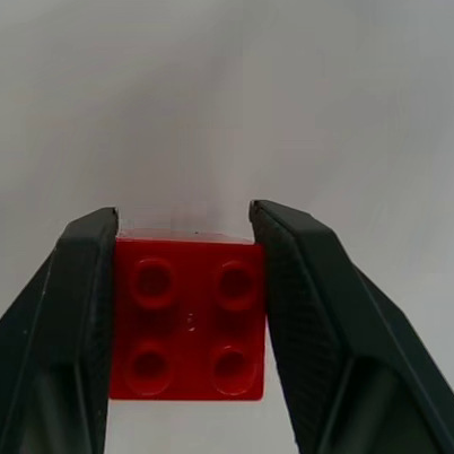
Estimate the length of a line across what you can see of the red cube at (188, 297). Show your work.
Physical size ≈ 3.1 cm
Endpoints: (187, 399), (190, 238)
Size in the image = √((190 − 187)² + (399 − 238)²) = 161 px
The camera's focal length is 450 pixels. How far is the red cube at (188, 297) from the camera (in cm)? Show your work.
Depth = focal length × physical size ÷ size in the image = 450 × 3.1 ÷ 161 = 8.7 cm
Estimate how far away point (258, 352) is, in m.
0.09
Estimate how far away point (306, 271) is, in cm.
6.7
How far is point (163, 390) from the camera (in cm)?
8.4
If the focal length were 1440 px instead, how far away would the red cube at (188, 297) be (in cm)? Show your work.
Depth = focal length × physical size ÷ size in the image = 1440 × 3.1 ÷ 161 = 27.7 cm
